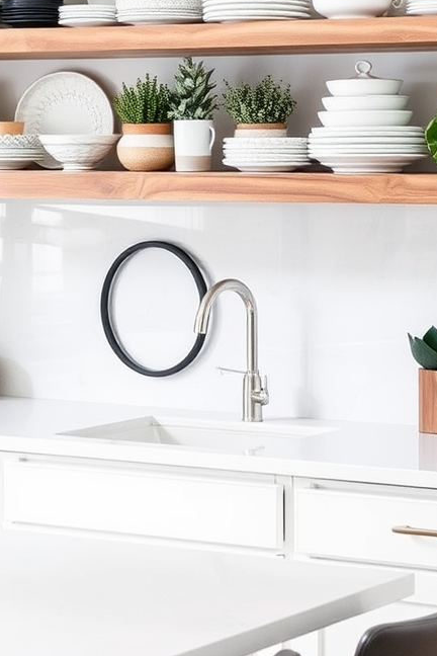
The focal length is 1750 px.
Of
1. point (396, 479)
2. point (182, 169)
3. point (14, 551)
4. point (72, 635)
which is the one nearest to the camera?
point (72, 635)

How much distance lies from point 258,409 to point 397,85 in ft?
2.77

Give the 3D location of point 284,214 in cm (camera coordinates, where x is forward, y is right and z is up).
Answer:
(428, 16, 28)

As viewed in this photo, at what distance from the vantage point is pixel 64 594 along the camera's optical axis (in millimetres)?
2335

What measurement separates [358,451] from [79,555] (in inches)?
49.8

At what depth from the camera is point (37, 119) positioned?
453 centimetres

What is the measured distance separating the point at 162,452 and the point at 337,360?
615 millimetres

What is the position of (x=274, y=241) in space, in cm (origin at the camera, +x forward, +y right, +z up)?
(430, 14, 21)

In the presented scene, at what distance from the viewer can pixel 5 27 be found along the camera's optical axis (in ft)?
14.6

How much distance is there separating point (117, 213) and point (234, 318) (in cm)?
43

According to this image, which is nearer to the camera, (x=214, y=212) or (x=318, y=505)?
(x=318, y=505)

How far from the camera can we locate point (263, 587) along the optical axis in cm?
238

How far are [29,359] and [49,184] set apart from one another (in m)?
0.60

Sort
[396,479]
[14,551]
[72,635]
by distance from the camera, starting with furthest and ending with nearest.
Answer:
[396,479] > [14,551] > [72,635]

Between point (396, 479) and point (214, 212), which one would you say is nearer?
point (396, 479)

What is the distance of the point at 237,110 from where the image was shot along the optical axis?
13.5 ft

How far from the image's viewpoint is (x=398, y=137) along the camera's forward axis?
12.7 feet

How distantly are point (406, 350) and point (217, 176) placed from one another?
608mm

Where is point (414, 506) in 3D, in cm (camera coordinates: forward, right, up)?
(351, 39, -35)

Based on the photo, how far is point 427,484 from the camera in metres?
3.50

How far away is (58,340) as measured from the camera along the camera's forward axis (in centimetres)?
462

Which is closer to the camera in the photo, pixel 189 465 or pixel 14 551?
pixel 14 551

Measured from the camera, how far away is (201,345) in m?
4.39
